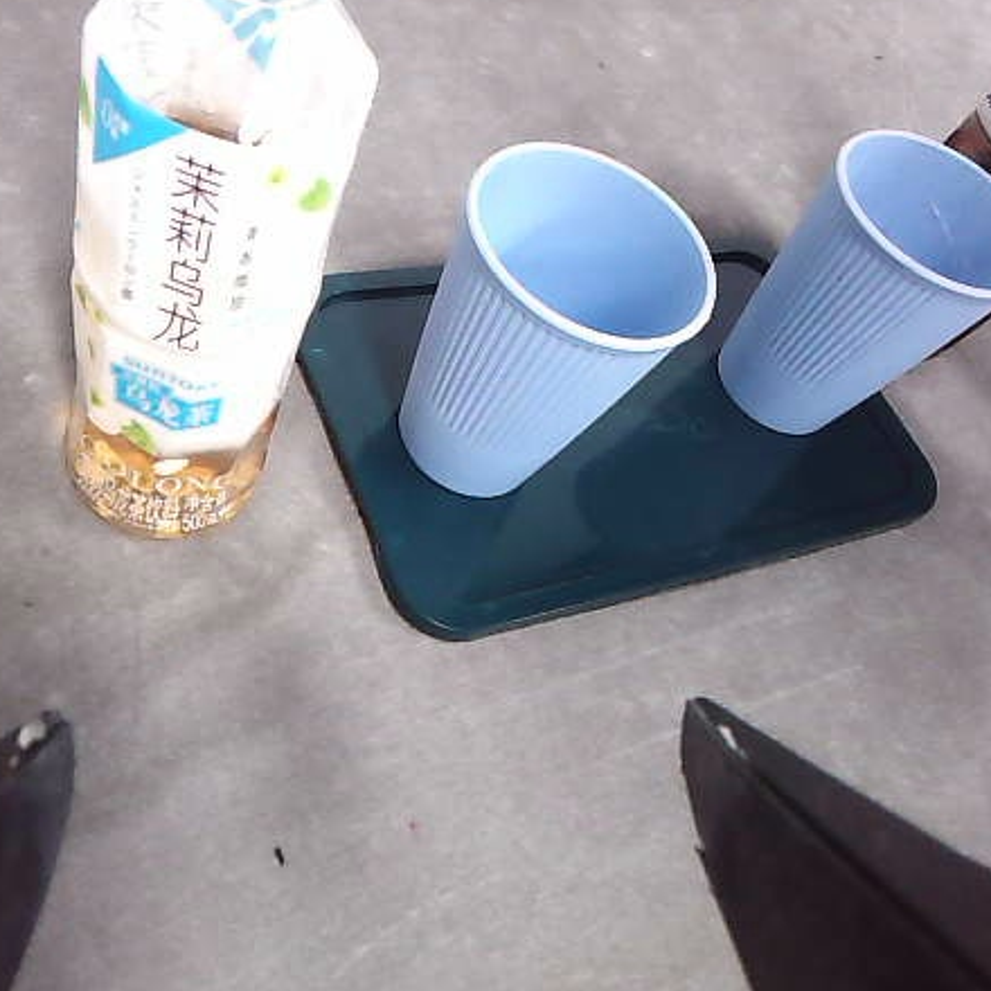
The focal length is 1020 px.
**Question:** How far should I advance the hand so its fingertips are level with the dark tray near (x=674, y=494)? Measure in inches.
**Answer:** 11.6 in

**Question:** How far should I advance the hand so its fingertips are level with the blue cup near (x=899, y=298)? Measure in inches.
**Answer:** 10.9 in

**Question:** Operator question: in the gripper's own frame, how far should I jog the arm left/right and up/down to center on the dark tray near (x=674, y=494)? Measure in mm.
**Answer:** Right: 122 mm / down: 81 mm

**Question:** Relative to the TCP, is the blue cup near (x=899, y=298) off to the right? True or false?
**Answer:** True

